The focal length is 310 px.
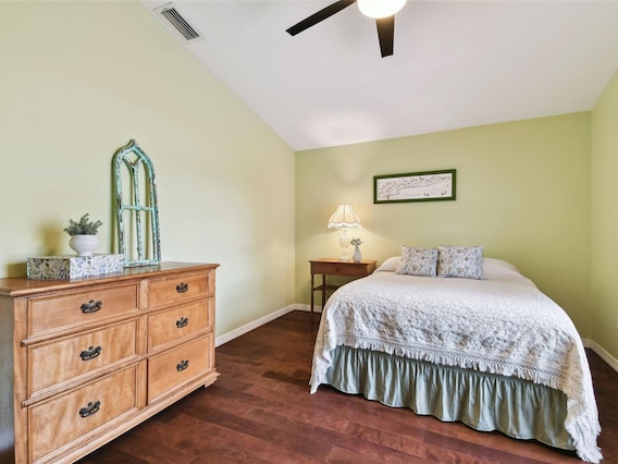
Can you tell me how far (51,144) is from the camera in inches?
69.1

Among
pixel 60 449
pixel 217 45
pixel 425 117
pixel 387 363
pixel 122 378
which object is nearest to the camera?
pixel 60 449

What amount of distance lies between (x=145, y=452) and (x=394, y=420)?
4.37 feet

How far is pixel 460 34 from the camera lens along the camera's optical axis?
2.26 metres

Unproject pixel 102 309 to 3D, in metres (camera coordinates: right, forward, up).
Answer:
(-1.01, 1.51, -0.38)

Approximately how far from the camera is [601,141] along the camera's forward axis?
278 centimetres

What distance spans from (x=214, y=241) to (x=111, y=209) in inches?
38.5

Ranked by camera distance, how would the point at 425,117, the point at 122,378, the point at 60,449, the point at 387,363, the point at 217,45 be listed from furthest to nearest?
the point at 425,117 → the point at 217,45 → the point at 387,363 → the point at 122,378 → the point at 60,449

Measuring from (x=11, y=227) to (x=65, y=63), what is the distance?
100cm

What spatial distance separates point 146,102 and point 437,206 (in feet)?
9.99

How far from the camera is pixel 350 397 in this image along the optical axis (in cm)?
206

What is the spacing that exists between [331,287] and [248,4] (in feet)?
9.49

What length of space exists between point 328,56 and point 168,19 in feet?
4.13

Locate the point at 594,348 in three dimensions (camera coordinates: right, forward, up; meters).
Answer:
(2.67, 2.90, -1.08)

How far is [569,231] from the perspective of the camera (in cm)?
305

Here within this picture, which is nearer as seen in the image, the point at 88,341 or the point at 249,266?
the point at 88,341

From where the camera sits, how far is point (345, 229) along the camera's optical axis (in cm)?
401

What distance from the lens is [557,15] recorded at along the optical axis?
207cm

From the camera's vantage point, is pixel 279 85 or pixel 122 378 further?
pixel 279 85

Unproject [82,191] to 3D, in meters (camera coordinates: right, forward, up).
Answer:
(-1.41, 1.92, 0.25)

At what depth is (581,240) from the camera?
3.01 metres

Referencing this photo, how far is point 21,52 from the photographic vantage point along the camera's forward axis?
5.32ft

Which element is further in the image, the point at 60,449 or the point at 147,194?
the point at 147,194
